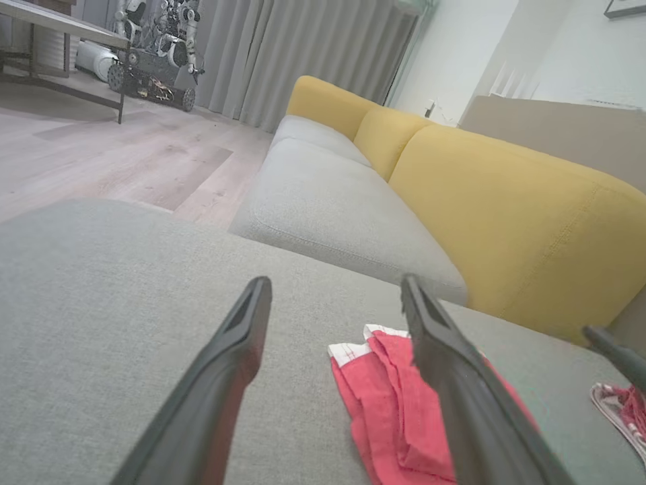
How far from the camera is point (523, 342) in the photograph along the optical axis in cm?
48.9

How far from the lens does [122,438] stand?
0.194 meters

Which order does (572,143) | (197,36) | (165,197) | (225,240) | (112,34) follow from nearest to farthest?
(225,240), (572,143), (165,197), (112,34), (197,36)

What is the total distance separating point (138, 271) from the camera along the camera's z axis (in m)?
0.333

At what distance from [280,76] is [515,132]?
2772mm

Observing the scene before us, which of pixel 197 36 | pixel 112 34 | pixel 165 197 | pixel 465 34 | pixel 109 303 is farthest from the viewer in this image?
pixel 197 36

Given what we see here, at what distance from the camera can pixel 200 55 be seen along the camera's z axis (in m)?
3.332

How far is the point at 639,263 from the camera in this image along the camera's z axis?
2.148ft

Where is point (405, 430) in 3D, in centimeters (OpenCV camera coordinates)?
(5.7, 12.9, 21.8)

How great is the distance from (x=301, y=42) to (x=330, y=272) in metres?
3.559

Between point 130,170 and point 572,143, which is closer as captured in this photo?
point 572,143

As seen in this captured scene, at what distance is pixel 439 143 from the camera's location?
51.39 inches

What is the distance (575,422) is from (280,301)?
361mm

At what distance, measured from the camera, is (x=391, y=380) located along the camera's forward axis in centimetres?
25.7

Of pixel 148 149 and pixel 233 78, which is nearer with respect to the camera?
pixel 148 149

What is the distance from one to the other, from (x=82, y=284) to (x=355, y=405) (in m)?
0.261

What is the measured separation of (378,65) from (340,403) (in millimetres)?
3849

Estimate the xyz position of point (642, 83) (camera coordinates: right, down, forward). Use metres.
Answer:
(1.174, -0.588, 1.138)

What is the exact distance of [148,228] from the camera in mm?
421

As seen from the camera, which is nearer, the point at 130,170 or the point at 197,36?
the point at 130,170

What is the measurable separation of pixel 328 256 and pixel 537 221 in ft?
1.511

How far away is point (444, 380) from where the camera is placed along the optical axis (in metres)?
0.073

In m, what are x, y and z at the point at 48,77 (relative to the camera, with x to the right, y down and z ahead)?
(-2.010, -1.215, 2.427)
